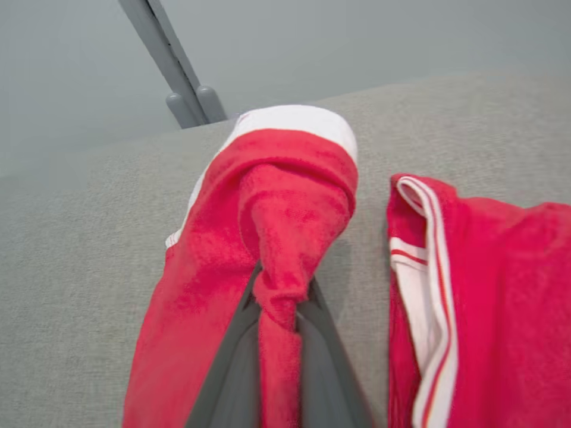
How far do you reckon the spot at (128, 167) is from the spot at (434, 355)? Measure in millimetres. About 332 millimetres
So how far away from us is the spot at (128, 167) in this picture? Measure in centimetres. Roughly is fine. About 33 centimetres
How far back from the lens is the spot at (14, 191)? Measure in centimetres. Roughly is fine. About 35 centimetres
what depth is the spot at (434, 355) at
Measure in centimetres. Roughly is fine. About 15 centimetres
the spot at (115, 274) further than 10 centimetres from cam Yes
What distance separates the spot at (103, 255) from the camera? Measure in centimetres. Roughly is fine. About 25 centimetres
